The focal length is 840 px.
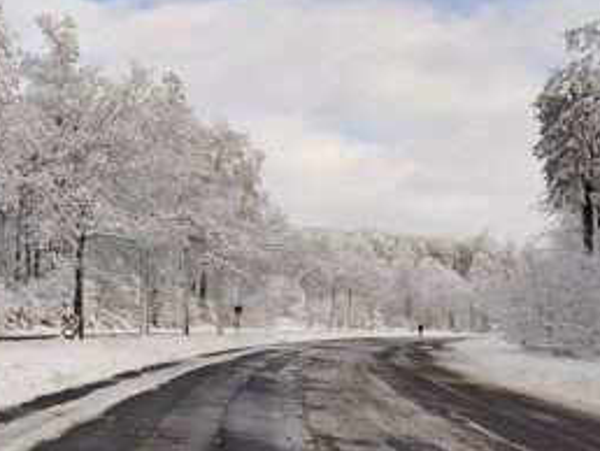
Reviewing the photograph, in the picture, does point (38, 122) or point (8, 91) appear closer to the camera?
point (38, 122)

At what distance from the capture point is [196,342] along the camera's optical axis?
124 ft

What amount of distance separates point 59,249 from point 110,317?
1421cm

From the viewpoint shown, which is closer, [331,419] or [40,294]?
[331,419]

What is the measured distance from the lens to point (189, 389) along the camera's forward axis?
56.2 ft

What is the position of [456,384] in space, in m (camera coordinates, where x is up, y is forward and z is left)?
(-3.83, 22.13, -3.68)

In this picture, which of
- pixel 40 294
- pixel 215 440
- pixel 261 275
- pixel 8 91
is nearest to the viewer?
pixel 215 440

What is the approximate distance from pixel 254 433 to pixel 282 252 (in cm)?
6013

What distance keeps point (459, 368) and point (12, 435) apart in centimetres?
2285

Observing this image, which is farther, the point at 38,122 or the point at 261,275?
the point at 261,275

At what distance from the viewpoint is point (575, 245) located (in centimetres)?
4697

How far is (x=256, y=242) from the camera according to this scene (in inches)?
2275

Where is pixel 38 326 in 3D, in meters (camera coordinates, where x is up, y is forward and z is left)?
(-4.97, 39.85, 12.73)

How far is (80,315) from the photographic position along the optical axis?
93.9 ft

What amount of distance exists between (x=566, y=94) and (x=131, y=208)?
90.7ft

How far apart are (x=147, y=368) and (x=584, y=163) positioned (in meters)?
32.0

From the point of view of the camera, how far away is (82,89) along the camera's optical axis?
96.5 feet

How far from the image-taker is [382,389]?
1902 cm

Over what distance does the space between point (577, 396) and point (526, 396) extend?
1.80 m

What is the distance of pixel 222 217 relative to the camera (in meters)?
50.2

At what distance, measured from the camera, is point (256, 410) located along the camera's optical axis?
13951 millimetres

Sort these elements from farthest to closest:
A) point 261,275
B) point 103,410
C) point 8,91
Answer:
point 261,275 > point 8,91 > point 103,410

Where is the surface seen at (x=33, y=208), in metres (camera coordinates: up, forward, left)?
(0.59, 29.23, 9.61)
